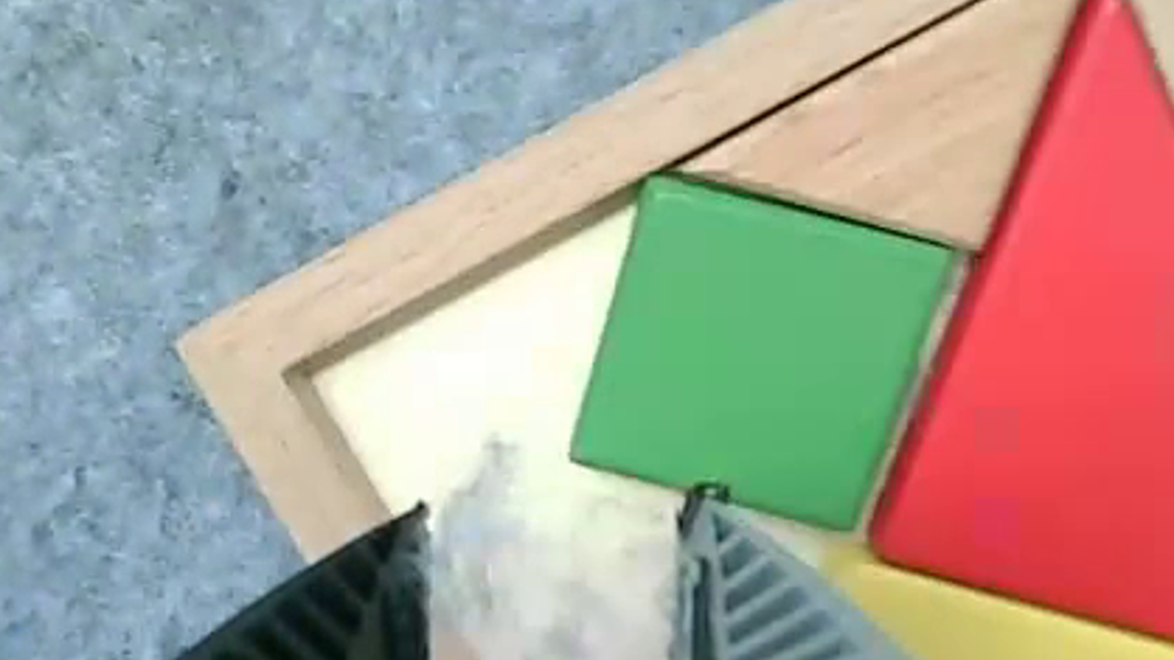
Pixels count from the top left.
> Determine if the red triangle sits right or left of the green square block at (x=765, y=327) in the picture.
right
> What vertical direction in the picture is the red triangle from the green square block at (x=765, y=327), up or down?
down
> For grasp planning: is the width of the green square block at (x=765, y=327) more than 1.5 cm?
yes
